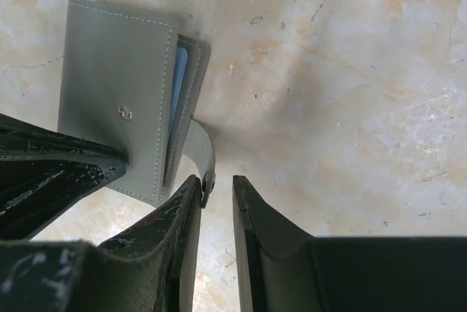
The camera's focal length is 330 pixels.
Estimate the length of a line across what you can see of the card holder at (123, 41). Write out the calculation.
True size ≈ 7.9 cm
Edges: (60, 92), (192, 114)
Size in the image = √((192 - 60)² + (114 - 92)²) = 134 px
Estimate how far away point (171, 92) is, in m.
0.167
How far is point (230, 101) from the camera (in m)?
0.171
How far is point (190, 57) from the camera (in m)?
0.167
